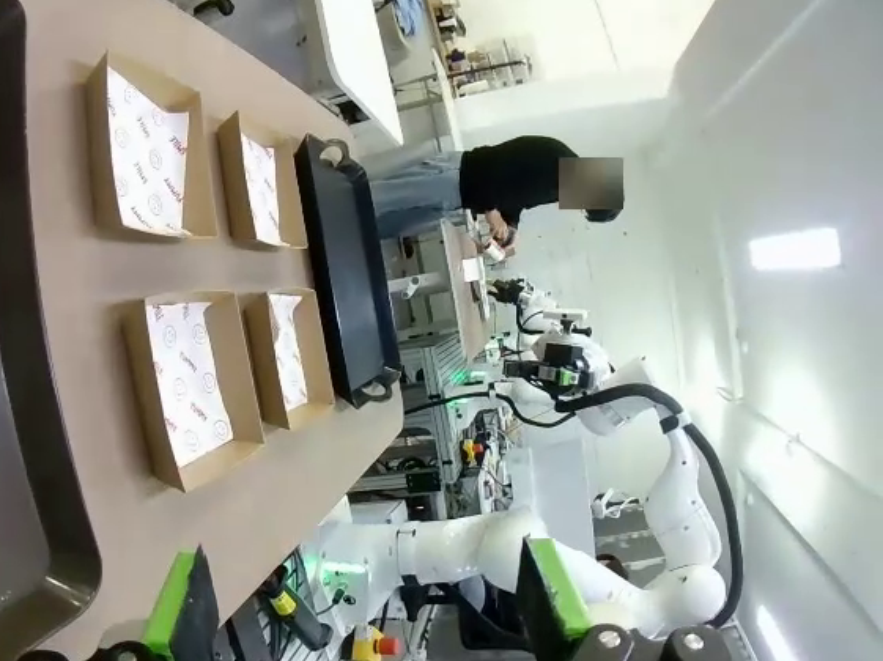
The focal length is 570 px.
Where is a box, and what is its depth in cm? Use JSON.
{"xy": [224, 334], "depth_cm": 50.7}
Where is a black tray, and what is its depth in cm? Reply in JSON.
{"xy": [350, 276], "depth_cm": 88.5}
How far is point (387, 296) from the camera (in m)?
0.998
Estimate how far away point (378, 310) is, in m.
0.991
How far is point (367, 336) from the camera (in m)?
0.924
